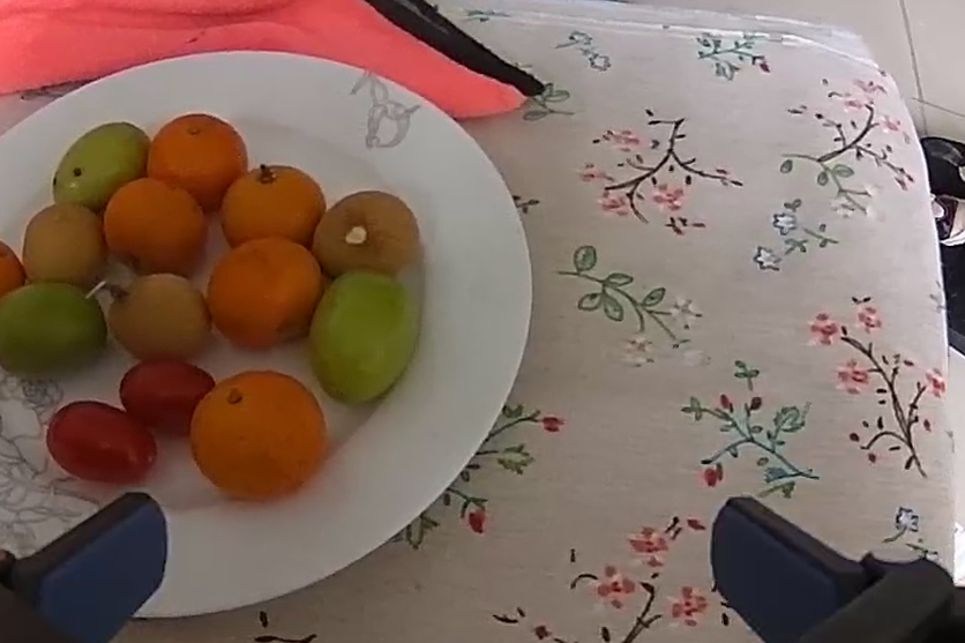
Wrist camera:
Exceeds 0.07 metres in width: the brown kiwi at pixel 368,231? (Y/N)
N
